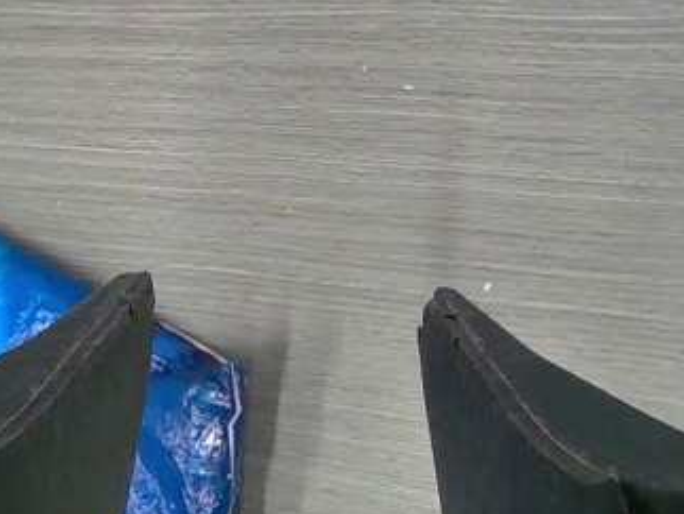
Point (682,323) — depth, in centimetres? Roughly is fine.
33 cm from the camera.
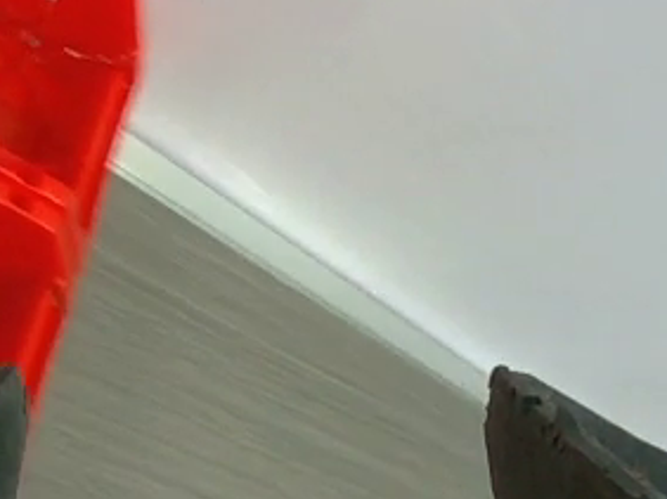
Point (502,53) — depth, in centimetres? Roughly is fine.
41 cm from the camera.
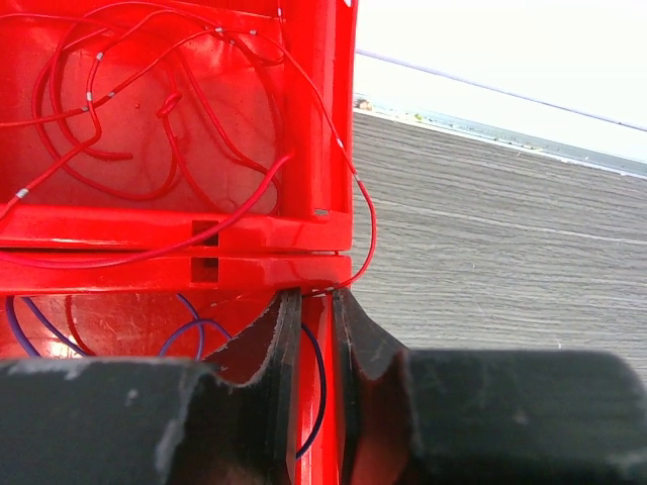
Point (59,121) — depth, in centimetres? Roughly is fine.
16 cm from the camera.
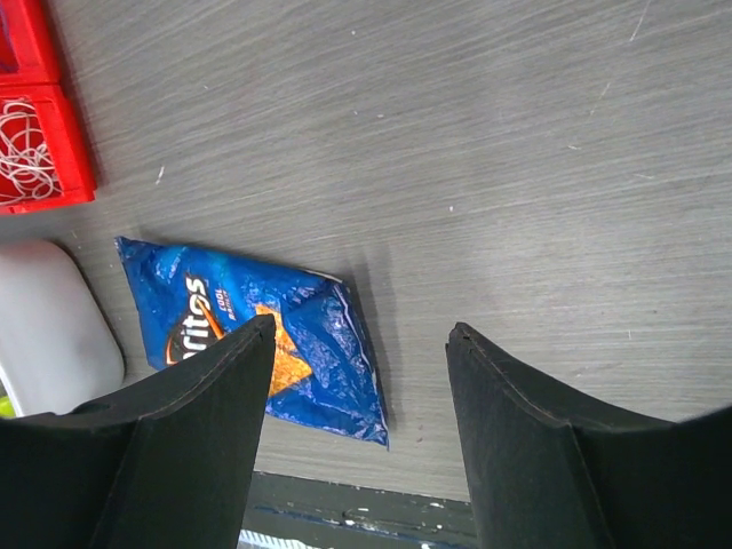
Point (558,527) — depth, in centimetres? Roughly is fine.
7 cm from the camera.
